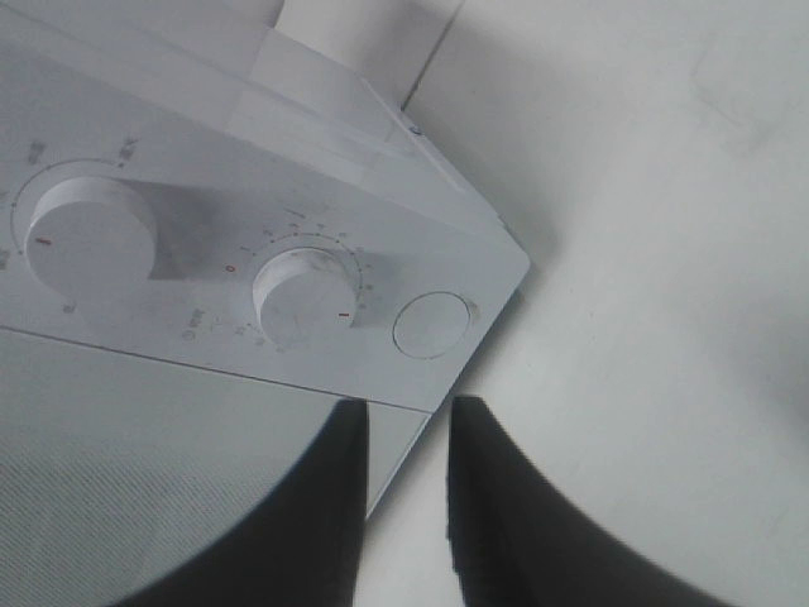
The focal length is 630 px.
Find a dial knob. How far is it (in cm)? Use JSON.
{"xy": [305, 296], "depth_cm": 22.8}
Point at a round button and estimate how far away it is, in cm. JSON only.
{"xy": [434, 321], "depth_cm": 27.3}
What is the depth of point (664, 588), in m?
0.063
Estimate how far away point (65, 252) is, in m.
0.196
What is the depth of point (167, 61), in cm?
24.5
